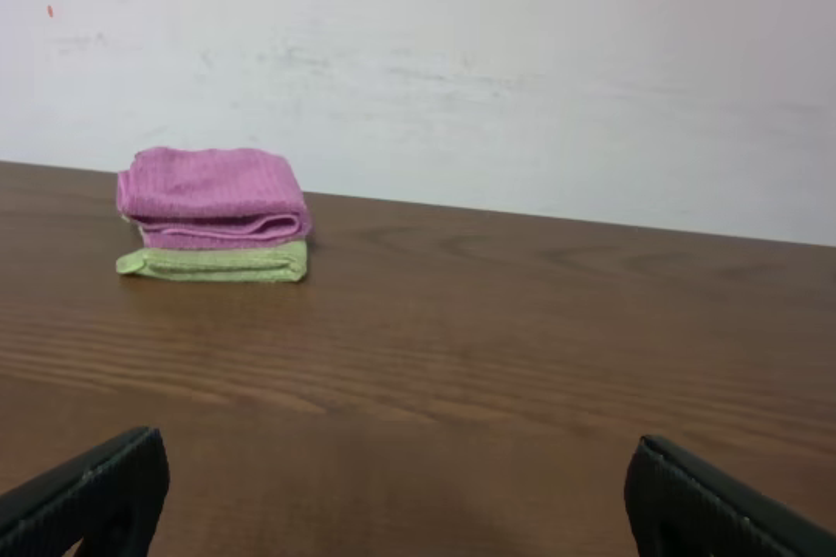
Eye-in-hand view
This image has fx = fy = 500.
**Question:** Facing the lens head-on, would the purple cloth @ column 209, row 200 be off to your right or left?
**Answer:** right

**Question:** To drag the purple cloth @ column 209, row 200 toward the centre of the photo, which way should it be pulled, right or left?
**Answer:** right

